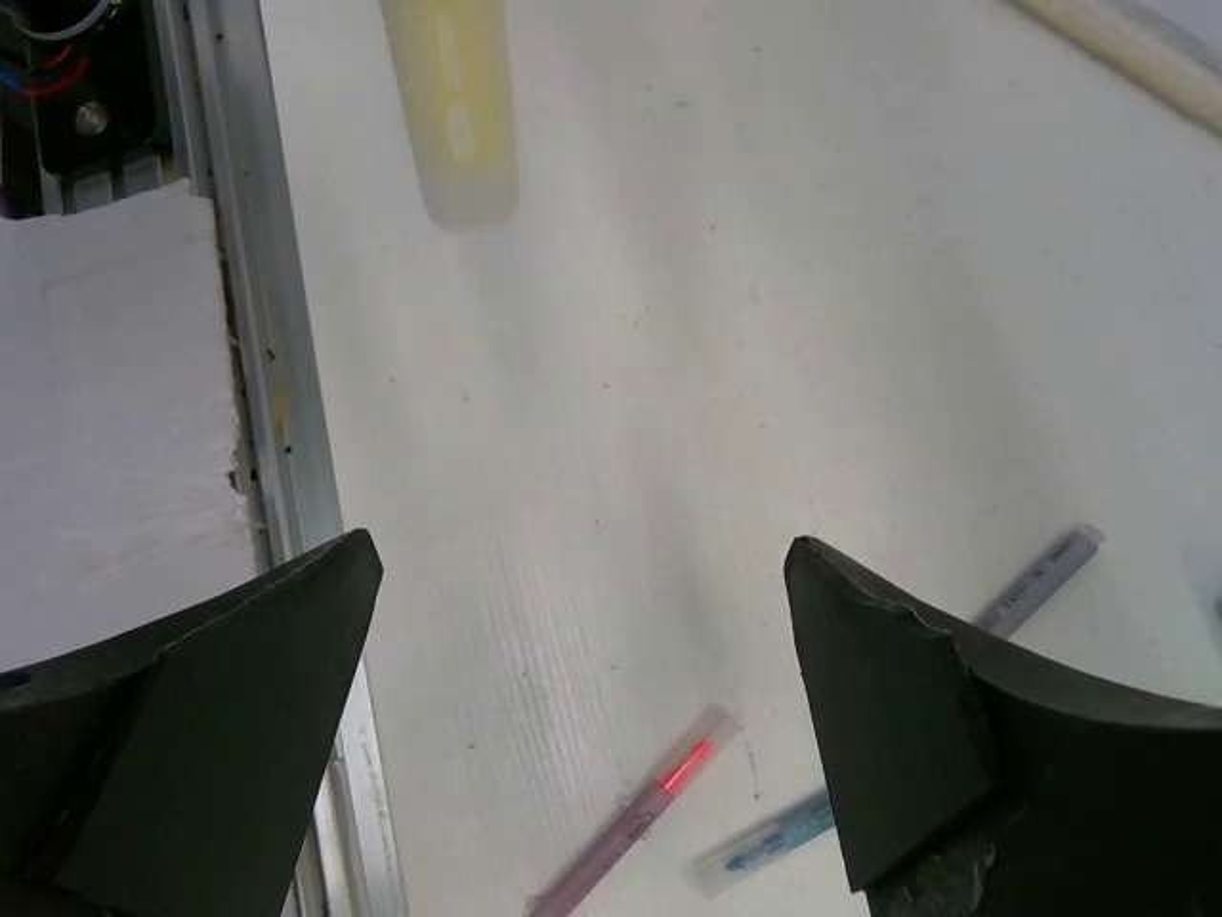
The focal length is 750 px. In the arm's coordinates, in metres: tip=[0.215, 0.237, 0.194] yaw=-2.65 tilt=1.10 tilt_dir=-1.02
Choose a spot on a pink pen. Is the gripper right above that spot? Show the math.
Pink pen: at (715, 726)
Spot straight below the gripper: (642, 595)
Gap right in the picture ≈ 0.029 m
Gap up in the picture ≈ -0.053 m
Picture right, in the arm's axes = (cos(yaw), sin(yaw)) = (cos(-2.65), sin(-2.65)) = (-0.882, -0.472)
Picture up, in the arm's axes = (-sin(yaw), cos(yaw)) = (0.472, -0.882)
Move = gap right × picture right + gap up × picture up = 0.029 × (-0.882, -0.472) + (-0.053) × (0.472, -0.882) = (-0.051, 0.033) m
Target = tip + move = (0.215, 0.237) + (-0.051, 0.033) = (0.164, 0.270) m
Length of the move = √((-0.051)² + 0.033²) = 0.061 m
Lined up (within 0.02 m)? 0.061 ≥ 0.02, so no
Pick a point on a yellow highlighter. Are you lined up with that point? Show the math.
Yellow highlighter: at (447, 42)
Spot straight below the gripper: (642, 595)
Gap right in the picture ≈ -0.102 m
Gap up in the picture ≈ 0.280 m
Picture right, in the arm's axes = (cos(yaw), sin(yaw)) = (cos(-2.65), sin(-2.65)) = (-0.882, -0.472)
Picture up, in the arm's axes = (-sin(yaw), cos(yaw)) = (0.472, -0.882)
Move = gap right × picture right + gap up × picture up = -0.102 × (-0.882, -0.472) + 0.280 × (0.472, -0.882) = (0.222, -0.199) m
Target = tip + move = (0.215, 0.237) + (0.222, -0.199) = (0.437, 0.038) m
Length of the move = √(0.222² + (-0.199)²) = 0.298 m
Lined up (within 0.02 m)? 0.298 ≥ 0.02, so no
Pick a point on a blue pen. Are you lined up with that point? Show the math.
Blue pen: at (757, 849)
Spot straight below the gripper: (642, 595)
Gap right in the picture ≈ 0.046 m
Gap up in the picture ≈ -0.099 m
Picture right, in the arm's axes = (cos(yaw), sin(yaw)) = (cos(-2.65), sin(-2.65)) = (-0.882, -0.472)
Picture up, in the arm's axes = (-sin(yaw), cos(yaw)) = (0.472, -0.882)
Move = gap right × picture right + gap up × picture up = 0.046 × (-0.882, -0.472) + (-0.099) × (0.472, -0.882) = (-0.087, 0.066) m
Target = tip + move = (0.215, 0.237) + (-0.087, 0.066) = (0.128, 0.303) m
Length of the move = √((-0.087)² + 0.066²) = 0.109 m
Lined up (within 0.02 m)? 0.109 ≥ 0.02, so no
